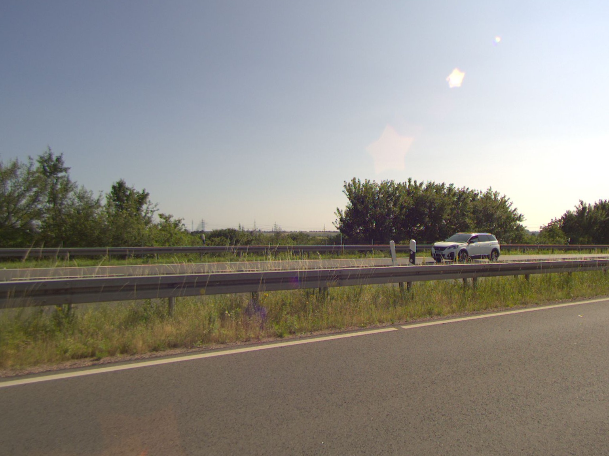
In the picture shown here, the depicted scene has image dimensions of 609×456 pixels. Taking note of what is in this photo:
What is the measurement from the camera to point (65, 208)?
67.1 ft

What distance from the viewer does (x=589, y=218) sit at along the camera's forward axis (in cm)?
4195

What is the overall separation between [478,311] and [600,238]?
47.4 meters

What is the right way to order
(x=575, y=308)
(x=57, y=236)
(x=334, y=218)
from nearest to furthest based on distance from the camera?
(x=575, y=308)
(x=57, y=236)
(x=334, y=218)

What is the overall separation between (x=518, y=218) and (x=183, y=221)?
3086cm

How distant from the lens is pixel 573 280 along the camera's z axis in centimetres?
984

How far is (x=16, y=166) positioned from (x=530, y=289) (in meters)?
23.8

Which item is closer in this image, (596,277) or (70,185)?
(596,277)

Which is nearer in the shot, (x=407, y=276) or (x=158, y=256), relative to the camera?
(x=407, y=276)

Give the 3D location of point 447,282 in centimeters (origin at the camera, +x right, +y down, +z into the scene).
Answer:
(311, 115, 823)

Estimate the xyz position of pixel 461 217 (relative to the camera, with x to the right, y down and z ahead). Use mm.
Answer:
(13661, -849, 32908)

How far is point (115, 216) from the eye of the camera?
20.6m

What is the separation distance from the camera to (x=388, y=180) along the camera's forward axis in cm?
2921

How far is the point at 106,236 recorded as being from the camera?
2127cm

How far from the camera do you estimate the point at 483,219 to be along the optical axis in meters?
35.2

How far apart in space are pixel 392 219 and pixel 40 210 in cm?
2297

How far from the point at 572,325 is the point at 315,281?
13.8ft

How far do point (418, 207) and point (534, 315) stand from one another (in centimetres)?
2407

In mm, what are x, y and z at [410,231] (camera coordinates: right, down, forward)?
(9402, 324, 33718)

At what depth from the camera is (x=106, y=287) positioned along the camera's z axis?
538cm

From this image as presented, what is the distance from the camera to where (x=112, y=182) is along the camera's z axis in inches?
896

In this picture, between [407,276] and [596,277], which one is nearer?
[407,276]

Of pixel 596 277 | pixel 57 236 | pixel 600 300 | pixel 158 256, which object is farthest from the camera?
pixel 57 236
